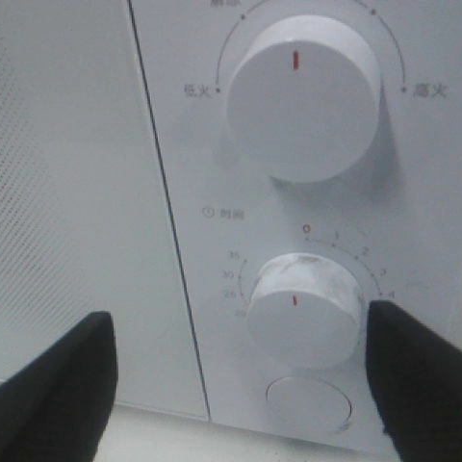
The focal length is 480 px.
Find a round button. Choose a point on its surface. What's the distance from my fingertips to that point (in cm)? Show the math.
Where the fingertips would meet: pixel (254, 376), depth ≈ 11.6 cm
Round button: pixel (311, 405), depth ≈ 19.6 cm
Forward = object depth - fingertip depth = 19.6 - 11.6 = 8.0 cm
Right of the fingertips ≈ 2.6 cm
Down from the fingertips ≈ 3.9 cm
Distance = √(forward² + right² + down²) = √(8.0² + 2.6² + 3.9²) = 9.3 cm
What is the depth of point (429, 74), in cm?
11.4
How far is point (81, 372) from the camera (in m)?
0.095
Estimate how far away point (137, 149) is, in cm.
14.7
